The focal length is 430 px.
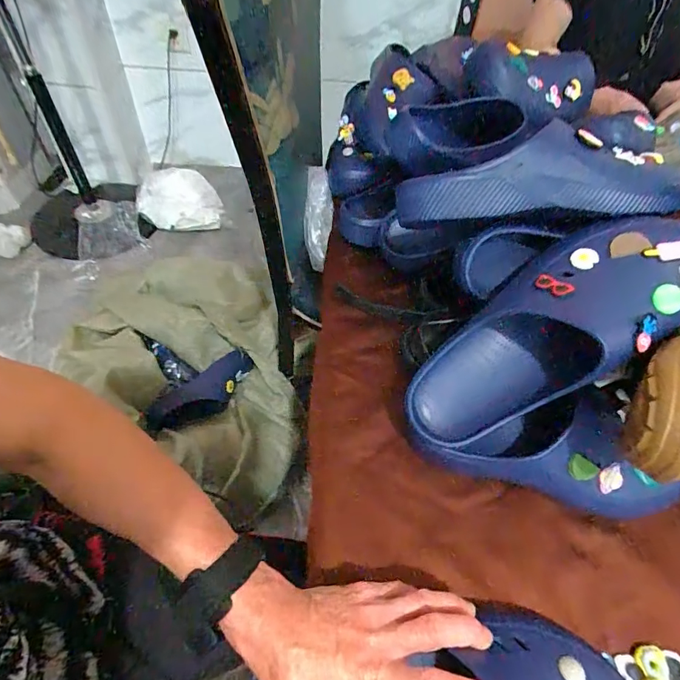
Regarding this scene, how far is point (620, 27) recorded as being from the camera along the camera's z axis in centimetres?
92.1

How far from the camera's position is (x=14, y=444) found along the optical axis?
0.879 ft

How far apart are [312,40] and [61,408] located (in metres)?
0.484

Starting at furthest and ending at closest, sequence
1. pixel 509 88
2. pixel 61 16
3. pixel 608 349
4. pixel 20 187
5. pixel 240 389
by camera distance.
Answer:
pixel 20 187 > pixel 61 16 > pixel 240 389 > pixel 509 88 > pixel 608 349

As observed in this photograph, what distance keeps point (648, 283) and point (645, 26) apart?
3.032 feet

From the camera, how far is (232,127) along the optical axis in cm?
53.5

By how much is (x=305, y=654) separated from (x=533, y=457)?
245mm

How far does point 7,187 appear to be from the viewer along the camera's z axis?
157.5 centimetres

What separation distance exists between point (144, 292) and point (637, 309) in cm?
117.7

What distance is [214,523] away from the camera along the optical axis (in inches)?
12.12

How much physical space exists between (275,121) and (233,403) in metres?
0.649

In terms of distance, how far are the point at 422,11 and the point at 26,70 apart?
125.3 centimetres

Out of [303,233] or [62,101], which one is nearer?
[303,233]

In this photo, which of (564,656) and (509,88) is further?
(509,88)

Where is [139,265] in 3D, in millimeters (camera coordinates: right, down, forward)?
(-638, -239, 1368)

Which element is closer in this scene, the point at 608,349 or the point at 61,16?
the point at 608,349

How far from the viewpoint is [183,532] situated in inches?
11.58

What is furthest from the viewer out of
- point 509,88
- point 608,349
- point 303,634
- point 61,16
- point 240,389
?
point 61,16

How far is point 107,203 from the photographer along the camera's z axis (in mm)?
1545

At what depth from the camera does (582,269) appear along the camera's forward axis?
0.369 metres

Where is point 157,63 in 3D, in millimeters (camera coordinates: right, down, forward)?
(-700, -1060, 1645)

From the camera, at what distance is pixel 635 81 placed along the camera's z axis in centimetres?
96.4

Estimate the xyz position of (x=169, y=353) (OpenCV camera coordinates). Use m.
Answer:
(-0.435, 0.033, 1.091)
